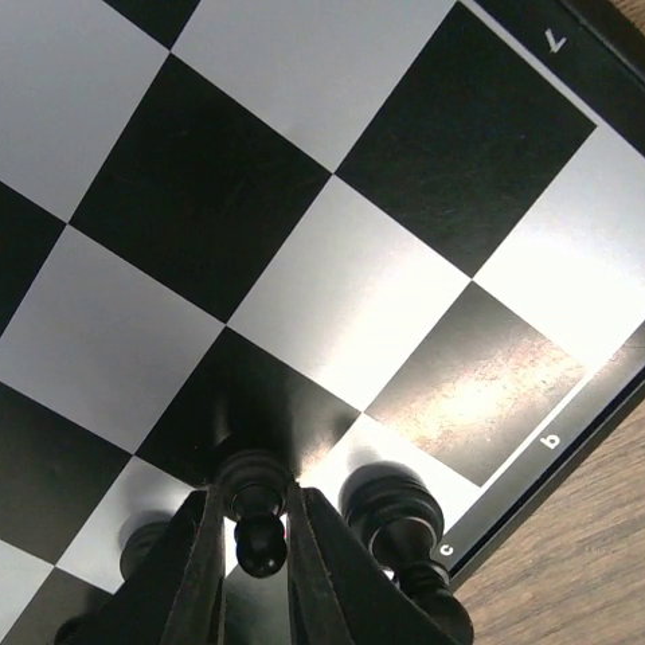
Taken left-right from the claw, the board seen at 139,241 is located 2.0 centimeters to the left.
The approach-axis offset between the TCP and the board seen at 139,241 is 1.5 centimeters.
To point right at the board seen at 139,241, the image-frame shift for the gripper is up.
